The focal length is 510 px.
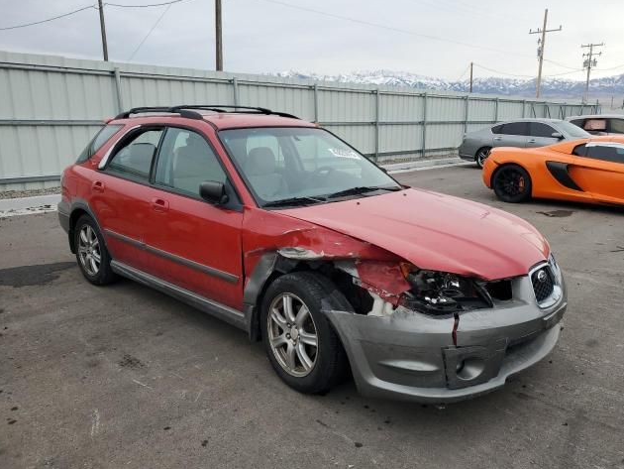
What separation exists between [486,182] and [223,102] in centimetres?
665

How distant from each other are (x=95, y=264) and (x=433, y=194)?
3219mm

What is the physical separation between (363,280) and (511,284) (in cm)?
81

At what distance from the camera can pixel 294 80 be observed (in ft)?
47.2

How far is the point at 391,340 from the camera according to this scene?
2544 millimetres

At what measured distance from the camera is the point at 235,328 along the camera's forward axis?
3.99 meters

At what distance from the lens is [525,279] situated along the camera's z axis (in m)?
2.78

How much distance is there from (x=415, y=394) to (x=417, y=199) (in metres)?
1.59

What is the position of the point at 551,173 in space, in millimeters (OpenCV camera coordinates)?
(4139, -1063, 8866)

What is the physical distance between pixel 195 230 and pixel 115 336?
3.55 feet

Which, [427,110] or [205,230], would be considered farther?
[427,110]

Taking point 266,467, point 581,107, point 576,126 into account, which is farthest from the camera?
point 581,107

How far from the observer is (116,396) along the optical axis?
10.0 feet

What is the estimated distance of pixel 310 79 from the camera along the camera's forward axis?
15.4 meters

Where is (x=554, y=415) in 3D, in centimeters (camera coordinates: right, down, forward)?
(133, 99, 281)

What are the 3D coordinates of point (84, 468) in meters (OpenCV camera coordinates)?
(-1.07, 1.10, 2.42)

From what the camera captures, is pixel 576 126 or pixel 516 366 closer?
pixel 516 366

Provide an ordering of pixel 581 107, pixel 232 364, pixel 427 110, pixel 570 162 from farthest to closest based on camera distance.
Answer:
pixel 581 107 → pixel 427 110 → pixel 570 162 → pixel 232 364

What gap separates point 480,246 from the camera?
9.40 ft

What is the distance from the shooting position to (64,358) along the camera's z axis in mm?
3539

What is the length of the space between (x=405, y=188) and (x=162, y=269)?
6.60 ft

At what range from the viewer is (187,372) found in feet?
10.9

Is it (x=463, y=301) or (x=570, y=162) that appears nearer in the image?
(x=463, y=301)
